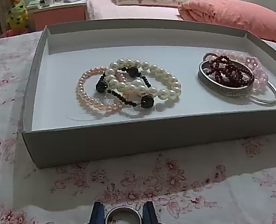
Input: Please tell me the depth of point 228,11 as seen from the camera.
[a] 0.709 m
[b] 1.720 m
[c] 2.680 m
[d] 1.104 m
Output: [d] 1.104 m
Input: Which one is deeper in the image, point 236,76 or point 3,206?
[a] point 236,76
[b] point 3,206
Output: [a] point 236,76
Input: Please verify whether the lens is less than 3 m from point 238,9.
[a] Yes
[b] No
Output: [a] Yes
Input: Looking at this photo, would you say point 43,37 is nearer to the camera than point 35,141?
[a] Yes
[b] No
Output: [b] No
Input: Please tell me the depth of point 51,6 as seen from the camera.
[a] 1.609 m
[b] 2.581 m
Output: [a] 1.609 m
